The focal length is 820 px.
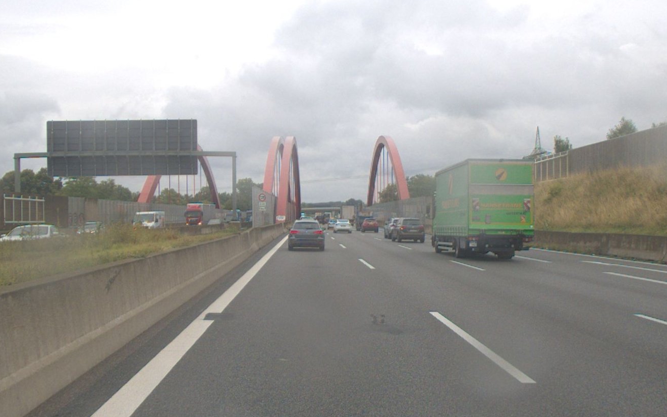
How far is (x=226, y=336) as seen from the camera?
10.7 metres

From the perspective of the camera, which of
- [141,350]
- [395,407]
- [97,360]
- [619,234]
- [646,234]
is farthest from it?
[619,234]

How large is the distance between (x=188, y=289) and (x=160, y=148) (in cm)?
6355

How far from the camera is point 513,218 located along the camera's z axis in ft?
101

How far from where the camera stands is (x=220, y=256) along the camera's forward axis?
21466 mm

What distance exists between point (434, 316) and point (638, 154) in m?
48.6

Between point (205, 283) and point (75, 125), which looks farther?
point (75, 125)

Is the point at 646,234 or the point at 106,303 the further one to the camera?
the point at 646,234

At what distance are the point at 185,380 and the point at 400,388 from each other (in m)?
2.05

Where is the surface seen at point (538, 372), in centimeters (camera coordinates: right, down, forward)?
(210, 161, 844)

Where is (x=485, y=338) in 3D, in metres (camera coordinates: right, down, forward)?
(1.97, 1.61, 10.65)

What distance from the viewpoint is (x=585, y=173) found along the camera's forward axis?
65751mm

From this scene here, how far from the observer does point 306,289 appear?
18.1 metres

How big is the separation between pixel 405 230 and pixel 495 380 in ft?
154

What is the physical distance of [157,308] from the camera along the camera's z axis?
1190cm

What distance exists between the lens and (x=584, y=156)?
68.0 metres

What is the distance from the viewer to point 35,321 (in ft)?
22.3

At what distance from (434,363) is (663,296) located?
33.4ft

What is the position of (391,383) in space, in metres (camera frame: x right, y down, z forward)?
(0.55, 1.59, 7.80)

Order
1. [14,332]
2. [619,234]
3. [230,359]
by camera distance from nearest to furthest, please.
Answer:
[14,332]
[230,359]
[619,234]

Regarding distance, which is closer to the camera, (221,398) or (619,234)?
(221,398)

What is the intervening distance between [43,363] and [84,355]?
42.7 inches

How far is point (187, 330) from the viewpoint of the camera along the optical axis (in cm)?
1108
